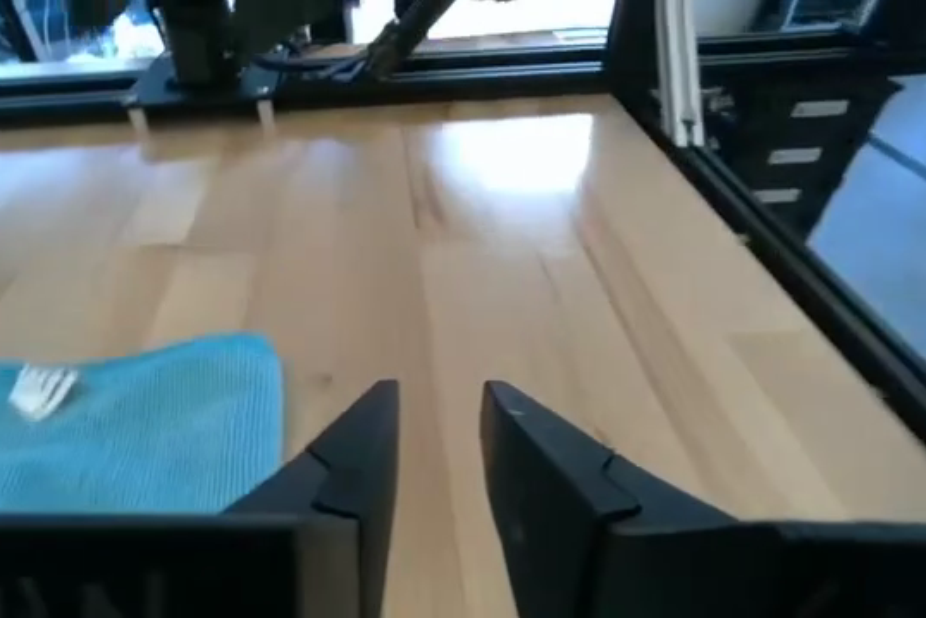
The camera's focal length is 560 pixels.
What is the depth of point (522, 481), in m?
0.08
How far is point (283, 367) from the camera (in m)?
0.26
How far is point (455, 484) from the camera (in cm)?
21.3
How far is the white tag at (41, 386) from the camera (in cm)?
23.9
